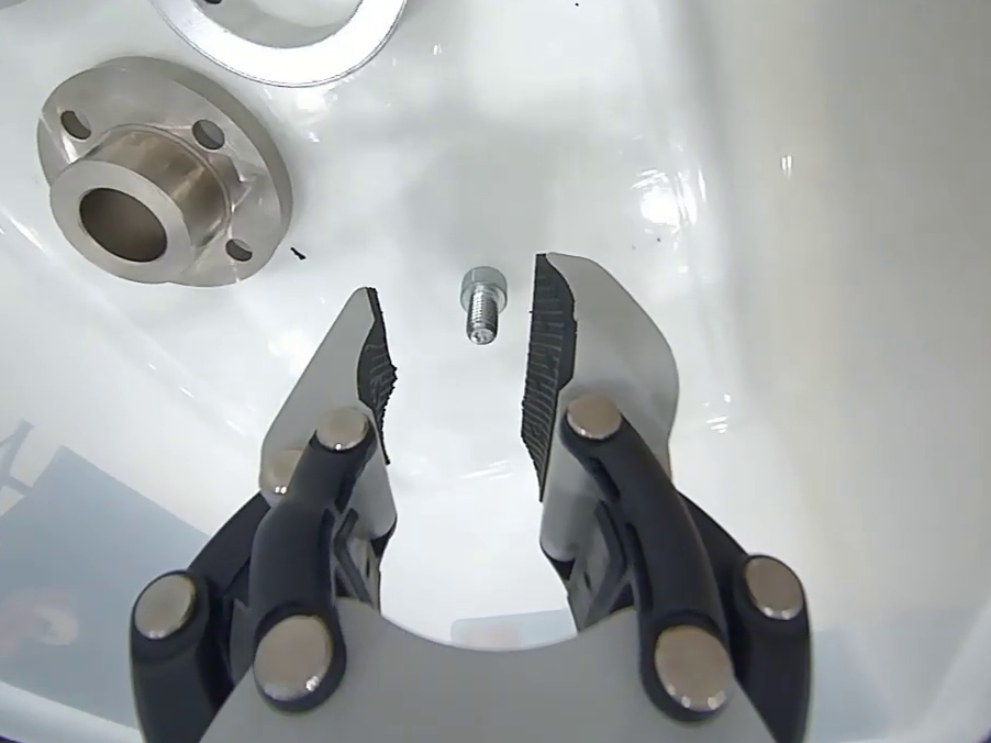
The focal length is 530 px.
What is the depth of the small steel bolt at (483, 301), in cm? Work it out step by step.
Physical span ≈ 2.1 cm
Edges: (483, 266), (483, 344)
Span in the image = 344 - 266 = 78 px
Depth = focal length × physical span / span in the image = 530 × 2.1 / 78 = 14.3 cm
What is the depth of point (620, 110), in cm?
11.4
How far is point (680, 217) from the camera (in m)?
0.13
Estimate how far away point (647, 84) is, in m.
0.11
